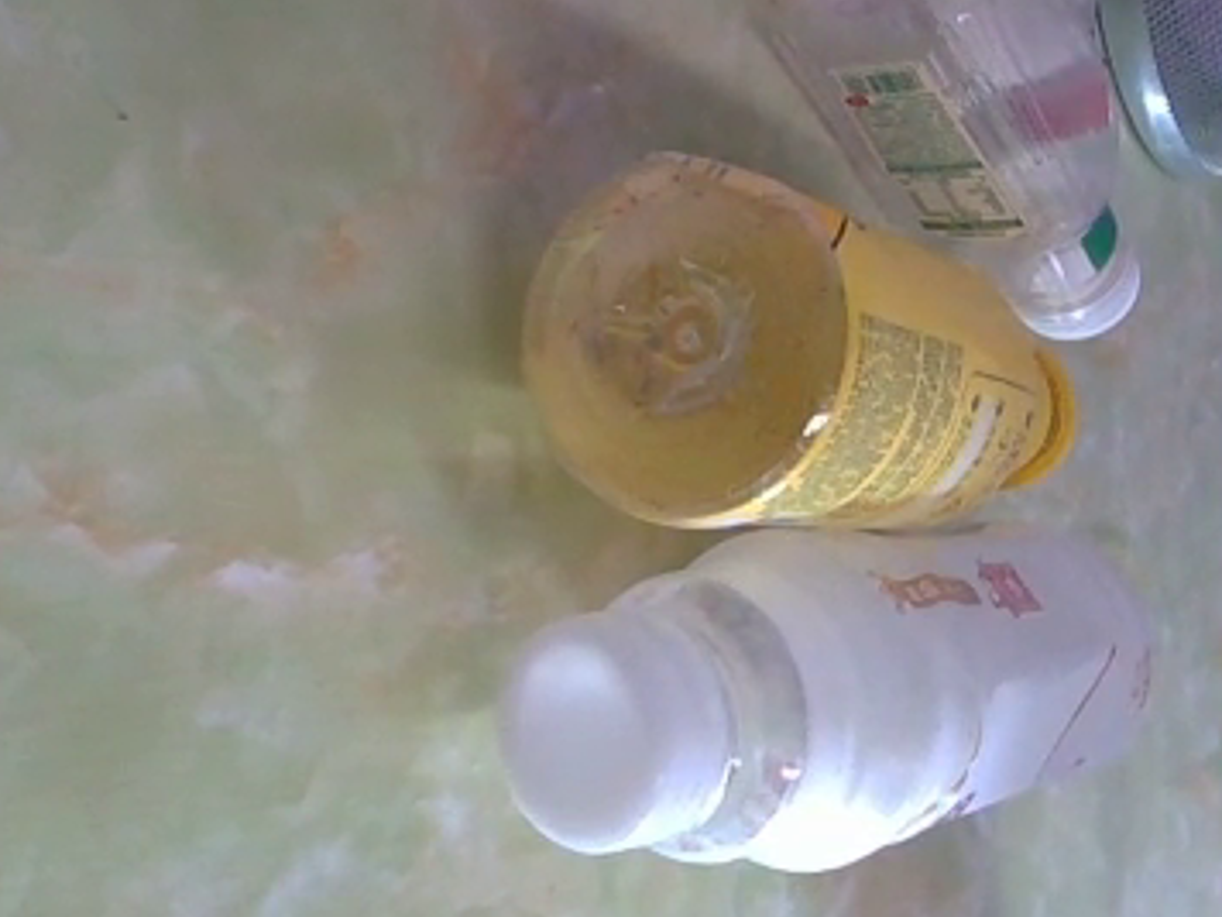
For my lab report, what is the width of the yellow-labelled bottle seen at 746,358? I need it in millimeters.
My estimate is 54 mm.
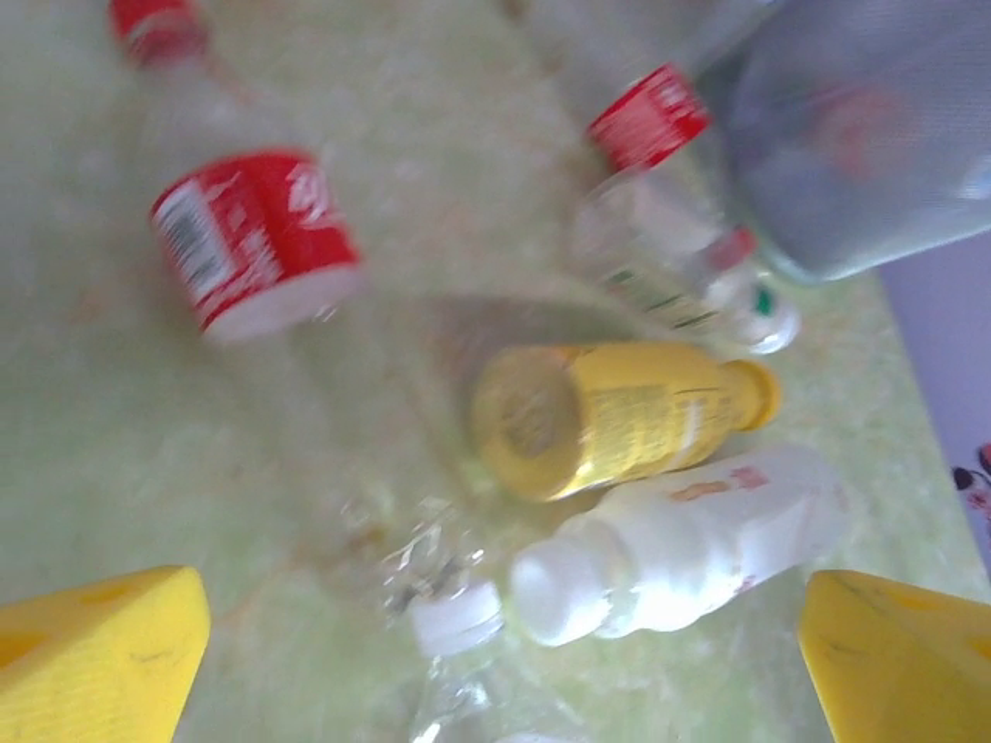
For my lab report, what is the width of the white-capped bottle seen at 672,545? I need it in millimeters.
My estimate is 62 mm.
